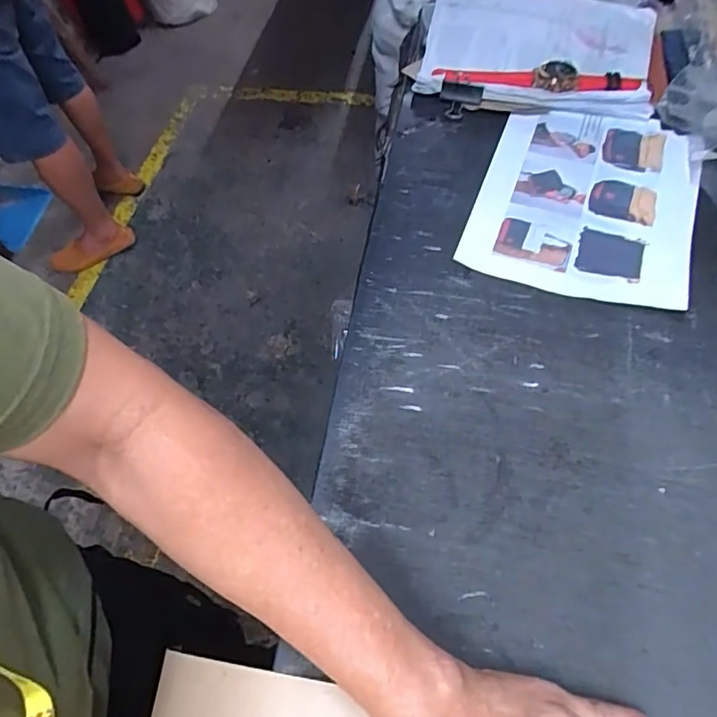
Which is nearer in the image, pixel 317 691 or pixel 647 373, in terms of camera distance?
pixel 317 691

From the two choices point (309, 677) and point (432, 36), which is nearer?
point (309, 677)

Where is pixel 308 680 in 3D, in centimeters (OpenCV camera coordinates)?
(-3.4, 21.7, 36.4)

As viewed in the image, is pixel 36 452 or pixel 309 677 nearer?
pixel 36 452

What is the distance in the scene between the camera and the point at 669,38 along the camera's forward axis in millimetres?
707

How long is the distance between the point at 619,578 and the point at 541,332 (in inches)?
8.42

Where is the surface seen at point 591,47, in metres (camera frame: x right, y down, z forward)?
(0.309, -0.412, 0.718)

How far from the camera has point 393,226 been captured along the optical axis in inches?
22.51

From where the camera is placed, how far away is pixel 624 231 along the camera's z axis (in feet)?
1.841

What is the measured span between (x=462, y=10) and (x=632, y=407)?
1.969ft

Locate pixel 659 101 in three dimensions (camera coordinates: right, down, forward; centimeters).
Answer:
(34.9, -29.8, 62.7)

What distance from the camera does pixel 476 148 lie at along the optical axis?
0.629 m

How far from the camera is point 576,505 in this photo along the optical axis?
1.387ft

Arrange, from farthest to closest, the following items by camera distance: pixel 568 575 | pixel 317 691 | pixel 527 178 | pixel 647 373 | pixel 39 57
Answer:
pixel 39 57 → pixel 527 178 → pixel 647 373 → pixel 568 575 → pixel 317 691

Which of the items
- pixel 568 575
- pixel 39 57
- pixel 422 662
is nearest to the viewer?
pixel 422 662

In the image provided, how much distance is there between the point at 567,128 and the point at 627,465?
16.07 inches

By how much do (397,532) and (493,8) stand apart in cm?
72.6

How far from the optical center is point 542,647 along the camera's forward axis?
37.3cm

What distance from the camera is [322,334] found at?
5.168ft

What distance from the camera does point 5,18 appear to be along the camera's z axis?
133.9 cm

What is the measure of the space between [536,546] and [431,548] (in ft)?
0.259

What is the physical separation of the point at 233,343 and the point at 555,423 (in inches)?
49.64

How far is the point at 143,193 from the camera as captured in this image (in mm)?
1983
